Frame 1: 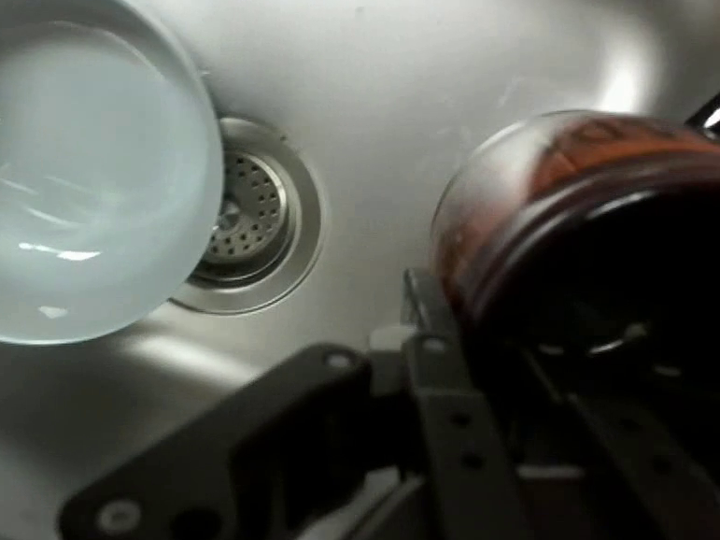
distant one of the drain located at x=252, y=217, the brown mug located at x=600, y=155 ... the drain
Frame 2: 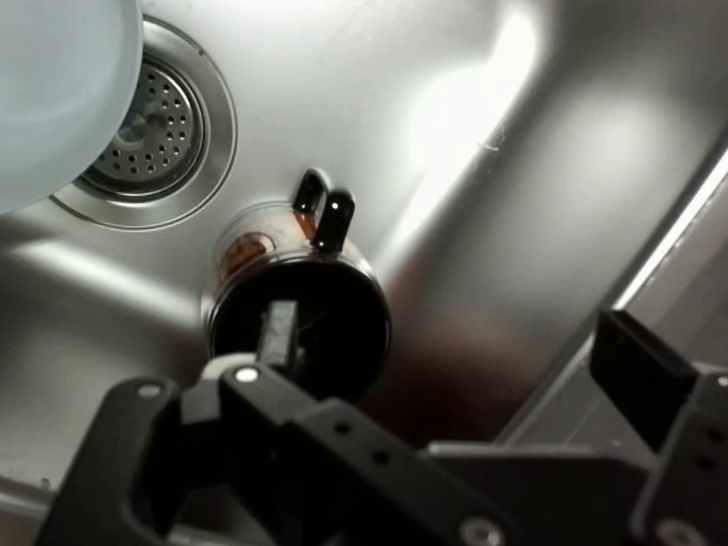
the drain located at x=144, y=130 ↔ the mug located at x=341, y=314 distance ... 159 mm
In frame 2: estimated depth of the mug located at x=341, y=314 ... 260 mm
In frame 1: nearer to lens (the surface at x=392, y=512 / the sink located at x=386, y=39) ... the surface at x=392, y=512
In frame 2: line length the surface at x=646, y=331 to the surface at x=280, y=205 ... 237 mm
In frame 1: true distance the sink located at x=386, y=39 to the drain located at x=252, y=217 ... 122 mm
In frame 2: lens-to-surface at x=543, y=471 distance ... 95 mm
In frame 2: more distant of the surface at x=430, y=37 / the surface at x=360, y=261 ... the surface at x=430, y=37
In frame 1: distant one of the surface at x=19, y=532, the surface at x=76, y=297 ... the surface at x=76, y=297
